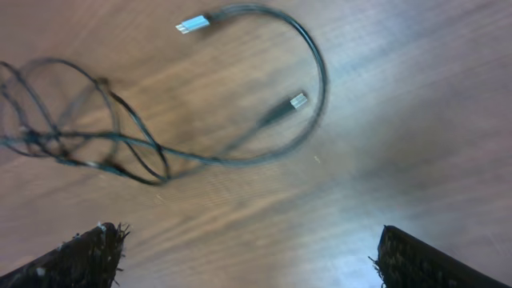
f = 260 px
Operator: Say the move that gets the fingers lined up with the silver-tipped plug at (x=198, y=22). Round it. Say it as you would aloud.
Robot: Left six centimetres, up seven centimetres
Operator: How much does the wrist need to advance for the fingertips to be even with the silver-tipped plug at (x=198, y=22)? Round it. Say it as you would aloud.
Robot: Twenty-one centimetres
